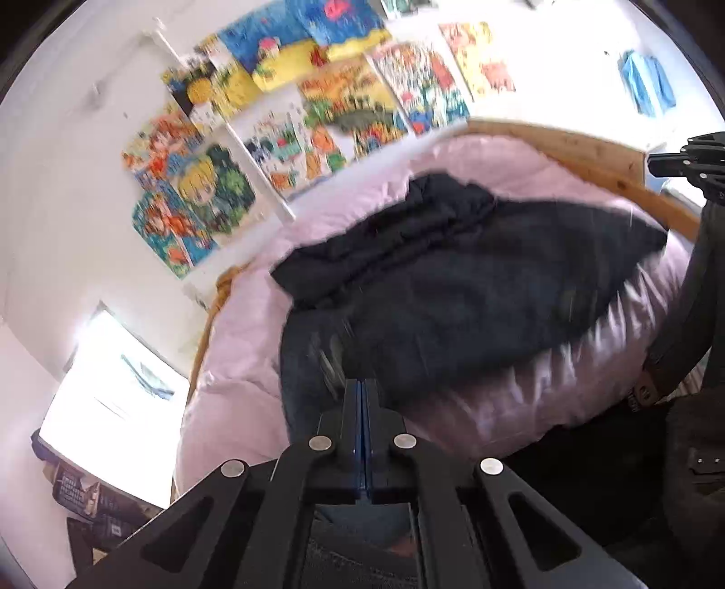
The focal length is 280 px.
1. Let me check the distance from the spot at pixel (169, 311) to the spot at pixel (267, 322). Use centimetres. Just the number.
95.3
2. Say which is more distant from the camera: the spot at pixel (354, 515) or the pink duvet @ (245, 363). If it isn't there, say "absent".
pink duvet @ (245, 363)
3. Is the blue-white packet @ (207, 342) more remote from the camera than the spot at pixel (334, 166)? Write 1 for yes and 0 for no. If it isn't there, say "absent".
absent
